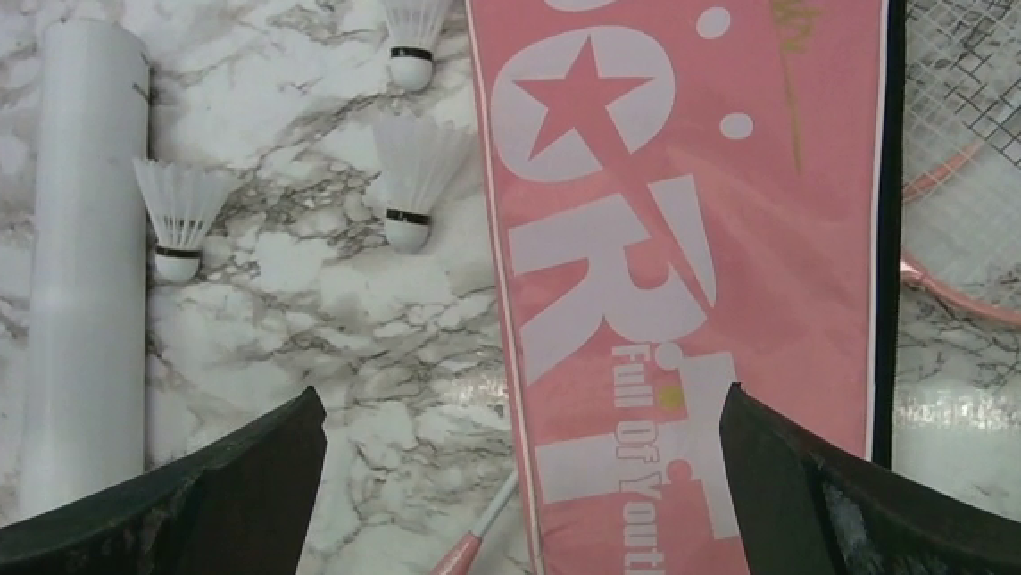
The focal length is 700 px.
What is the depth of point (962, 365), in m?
0.33
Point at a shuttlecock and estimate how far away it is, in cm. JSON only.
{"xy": [184, 197], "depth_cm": 46.8}
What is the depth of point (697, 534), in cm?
31.5
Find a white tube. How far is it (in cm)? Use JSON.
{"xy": [83, 447], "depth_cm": 41.4}
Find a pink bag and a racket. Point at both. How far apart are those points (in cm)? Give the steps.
Pink bag: at (689, 109), depth ≈ 35.1 cm
Racket: at (1011, 27), depth ≈ 34.7 cm
Gap in the image plane ≈ 16.6 cm
Depth gap = 35.1 − 34.7 = 0.4 cm
Straight-line distance = √(gap in the image plane² + depth gap²) = √(16.6² + 0.4²) = 16.6 cm
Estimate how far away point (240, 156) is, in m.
0.49
